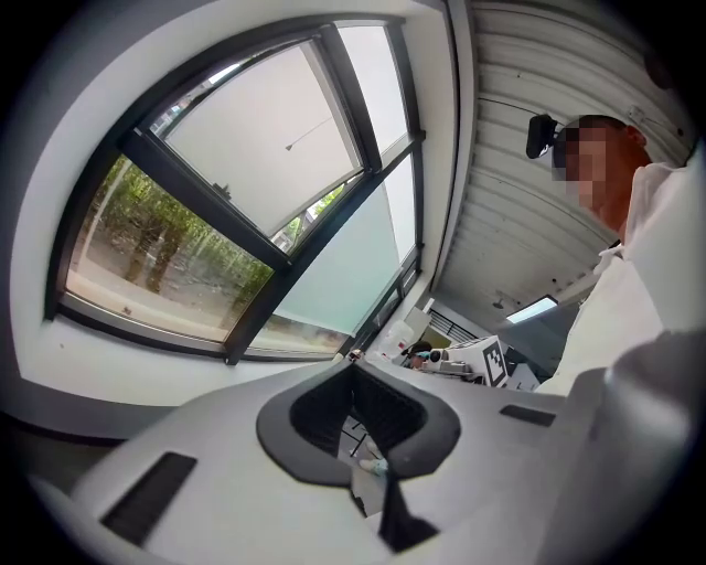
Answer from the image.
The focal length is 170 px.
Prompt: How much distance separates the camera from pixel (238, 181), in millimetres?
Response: approx. 693 mm

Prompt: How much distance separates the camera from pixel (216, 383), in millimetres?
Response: approx. 604 mm

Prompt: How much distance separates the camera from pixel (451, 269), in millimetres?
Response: approx. 3161 mm

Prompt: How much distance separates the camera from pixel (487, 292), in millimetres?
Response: approx. 2853 mm

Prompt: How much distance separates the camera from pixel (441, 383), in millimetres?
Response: approx. 63 mm

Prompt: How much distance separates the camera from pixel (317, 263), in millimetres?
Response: approx. 1174 mm

